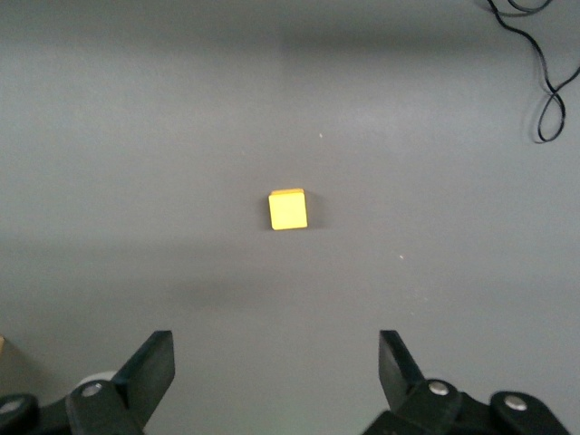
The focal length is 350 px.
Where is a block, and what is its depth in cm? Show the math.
Pixel: (286, 203)
Endpoints: (270, 211), (306, 207)
Size in the image = sqrt((306 - 270)**2 + (211 - 207)**2) = 36 px
Real size ~ 5.2 cm
Depth = focal length * real size / size in the image = 350 * 5.2 / 36 = 50.6 cm
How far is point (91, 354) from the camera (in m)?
0.618
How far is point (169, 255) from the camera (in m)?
0.578
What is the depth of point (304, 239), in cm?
56.9
